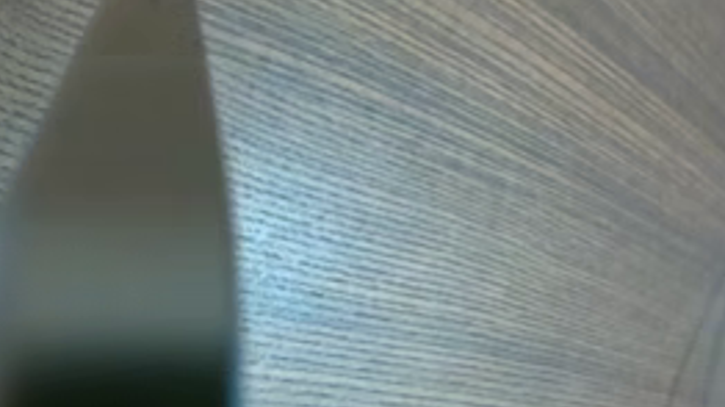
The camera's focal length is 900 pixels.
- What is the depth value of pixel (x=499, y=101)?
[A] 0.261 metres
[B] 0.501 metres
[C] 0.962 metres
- A
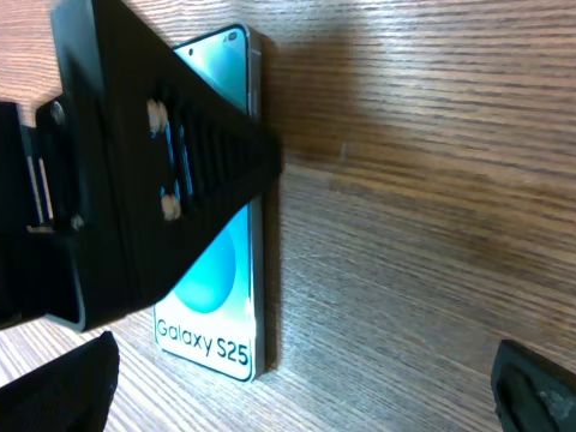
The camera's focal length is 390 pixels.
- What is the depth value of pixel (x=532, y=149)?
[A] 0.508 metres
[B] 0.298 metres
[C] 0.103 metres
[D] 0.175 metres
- C
